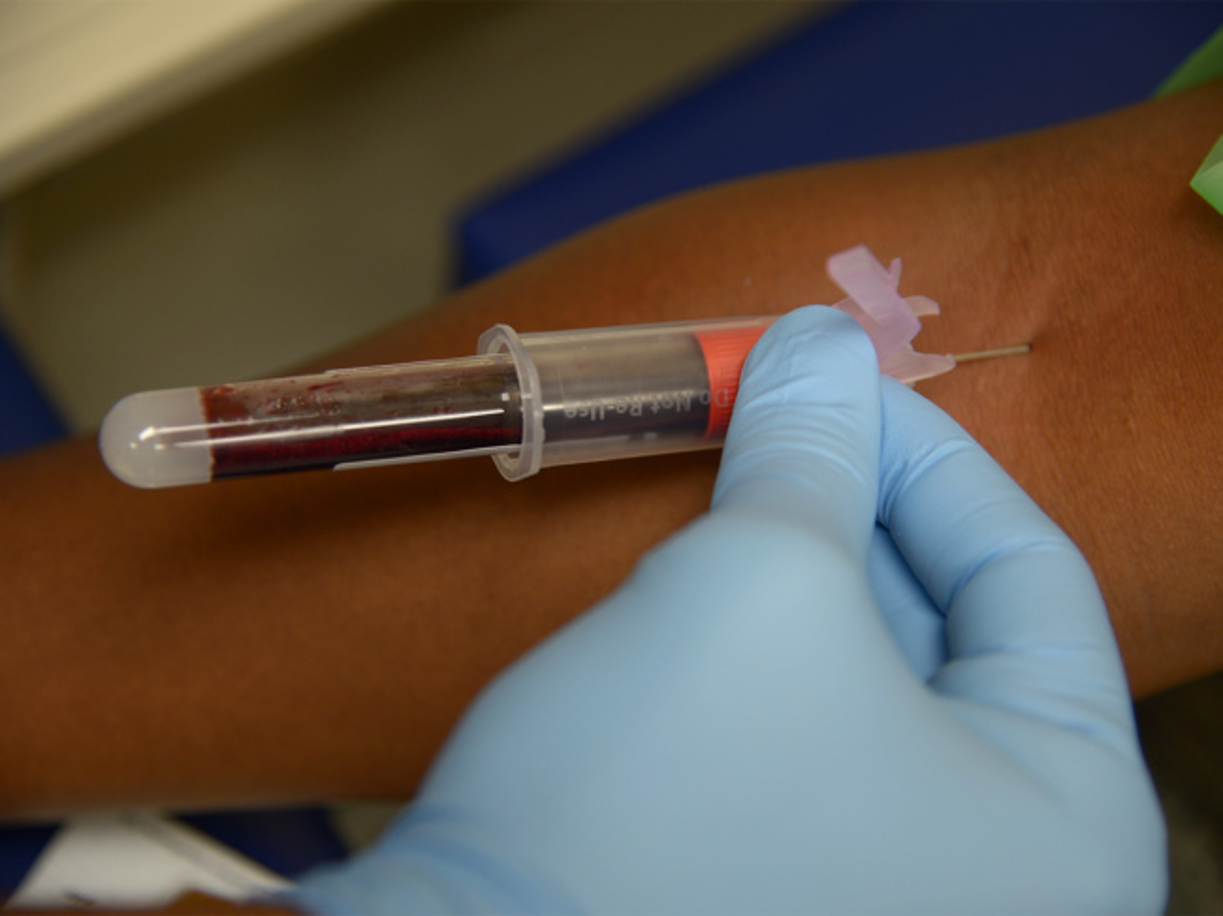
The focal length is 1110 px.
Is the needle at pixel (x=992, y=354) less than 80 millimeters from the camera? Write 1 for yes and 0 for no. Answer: 0
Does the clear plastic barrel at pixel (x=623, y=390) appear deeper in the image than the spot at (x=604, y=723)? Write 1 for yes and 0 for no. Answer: 1
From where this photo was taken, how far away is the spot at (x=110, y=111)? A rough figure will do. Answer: 166 millimeters.
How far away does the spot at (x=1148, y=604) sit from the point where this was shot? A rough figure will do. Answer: 156 millimeters.
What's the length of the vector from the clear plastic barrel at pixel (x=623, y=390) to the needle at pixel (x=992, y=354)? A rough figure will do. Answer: 57 millimeters.
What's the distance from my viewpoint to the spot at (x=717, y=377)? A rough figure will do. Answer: 151 millimeters.
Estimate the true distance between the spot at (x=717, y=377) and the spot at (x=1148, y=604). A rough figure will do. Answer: 69 millimeters.
